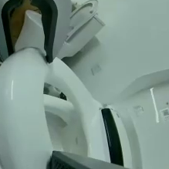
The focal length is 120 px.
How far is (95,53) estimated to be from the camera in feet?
3.679

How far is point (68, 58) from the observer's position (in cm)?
139.9

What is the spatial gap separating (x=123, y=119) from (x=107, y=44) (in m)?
0.718

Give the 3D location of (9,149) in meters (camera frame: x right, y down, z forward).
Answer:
(-0.059, 0.057, 0.077)

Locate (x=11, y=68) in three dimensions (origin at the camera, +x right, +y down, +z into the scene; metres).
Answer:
(-0.076, -0.020, 0.109)

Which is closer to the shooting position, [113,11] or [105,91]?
[105,91]

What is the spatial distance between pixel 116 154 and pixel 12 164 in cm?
41.0

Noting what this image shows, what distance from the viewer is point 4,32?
115mm

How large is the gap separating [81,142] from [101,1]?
166.2 cm

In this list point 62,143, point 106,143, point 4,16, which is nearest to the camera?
point 4,16

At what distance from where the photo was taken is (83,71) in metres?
1.119

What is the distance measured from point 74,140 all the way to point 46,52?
38.9cm

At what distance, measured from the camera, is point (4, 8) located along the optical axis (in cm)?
10.5

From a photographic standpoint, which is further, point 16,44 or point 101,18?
point 101,18

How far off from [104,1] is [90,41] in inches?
24.33

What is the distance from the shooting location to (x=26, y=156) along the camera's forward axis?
84 millimetres

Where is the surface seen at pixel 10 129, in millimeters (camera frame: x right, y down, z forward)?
(-60, 39, 82)

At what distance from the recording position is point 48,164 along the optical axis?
0.097 meters

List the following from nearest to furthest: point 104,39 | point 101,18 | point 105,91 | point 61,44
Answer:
1. point 61,44
2. point 105,91
3. point 104,39
4. point 101,18

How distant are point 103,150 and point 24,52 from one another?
40.6 centimetres

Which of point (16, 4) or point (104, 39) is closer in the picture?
point (16, 4)

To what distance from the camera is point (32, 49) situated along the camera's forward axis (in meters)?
0.148

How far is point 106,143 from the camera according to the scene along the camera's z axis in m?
0.424
